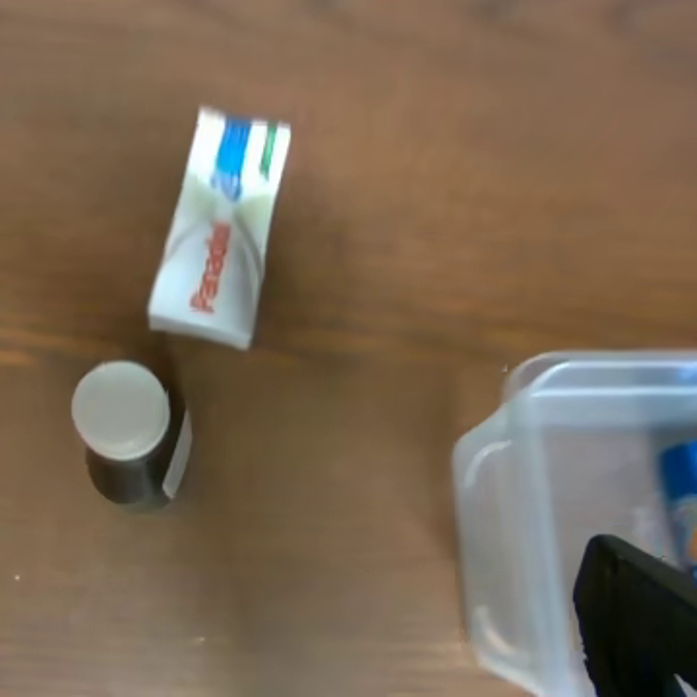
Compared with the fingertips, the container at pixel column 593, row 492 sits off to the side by 17 centimeters to the right.
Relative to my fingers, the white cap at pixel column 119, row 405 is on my left.
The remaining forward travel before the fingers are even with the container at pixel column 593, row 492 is 18 centimeters.
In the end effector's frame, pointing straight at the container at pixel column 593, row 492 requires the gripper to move down.
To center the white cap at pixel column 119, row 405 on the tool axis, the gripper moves 5 centimeters to the left and 3 centimeters down.
